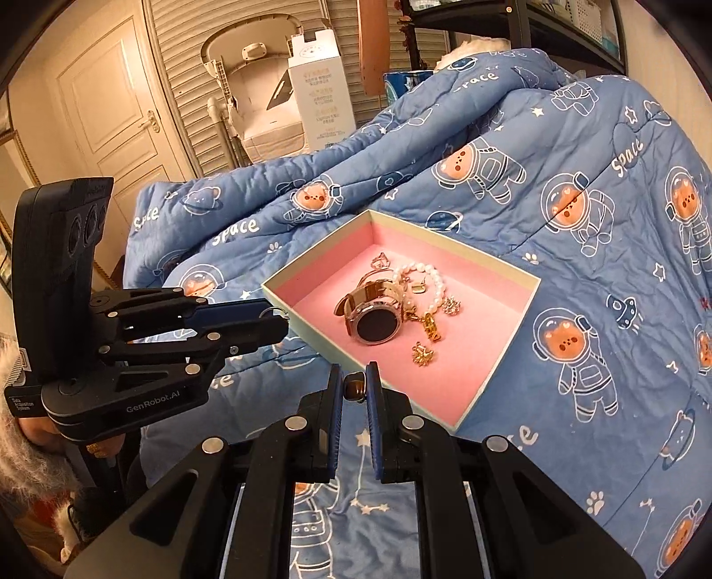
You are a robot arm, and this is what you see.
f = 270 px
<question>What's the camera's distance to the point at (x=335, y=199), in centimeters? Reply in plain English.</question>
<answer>Along the camera's viewing axis, the point at (x=335, y=199) is 34.5 cm out.</answer>
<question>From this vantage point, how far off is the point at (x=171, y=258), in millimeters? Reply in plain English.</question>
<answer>From the viewpoint of this photo, the point at (x=171, y=258) is 327 mm away.</answer>
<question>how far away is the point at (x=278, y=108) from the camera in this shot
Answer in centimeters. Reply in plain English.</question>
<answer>The distance between the lens and the point at (x=278, y=108) is 102.6 cm.</answer>
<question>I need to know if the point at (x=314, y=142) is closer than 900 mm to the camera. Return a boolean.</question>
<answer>True</answer>
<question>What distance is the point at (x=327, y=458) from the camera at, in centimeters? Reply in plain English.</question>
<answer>The distance from the camera to the point at (x=327, y=458) is 6.6 cm.</answer>
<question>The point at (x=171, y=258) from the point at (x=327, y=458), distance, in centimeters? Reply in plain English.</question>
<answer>In the real scene, the point at (x=171, y=258) and the point at (x=327, y=458) are separated by 38.2 cm, point to point.</answer>
